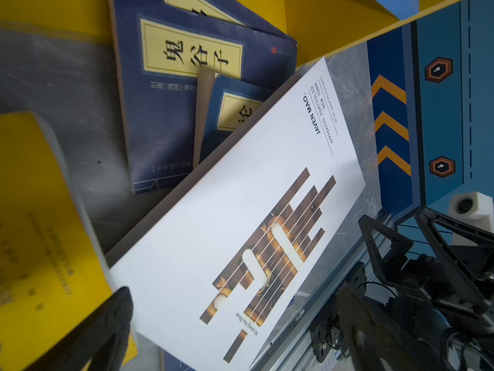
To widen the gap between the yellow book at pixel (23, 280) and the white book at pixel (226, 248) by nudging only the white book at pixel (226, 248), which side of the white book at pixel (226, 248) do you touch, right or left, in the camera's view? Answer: left
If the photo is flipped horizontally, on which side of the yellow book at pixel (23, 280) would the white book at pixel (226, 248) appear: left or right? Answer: left
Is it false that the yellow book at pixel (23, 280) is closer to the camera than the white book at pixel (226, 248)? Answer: no
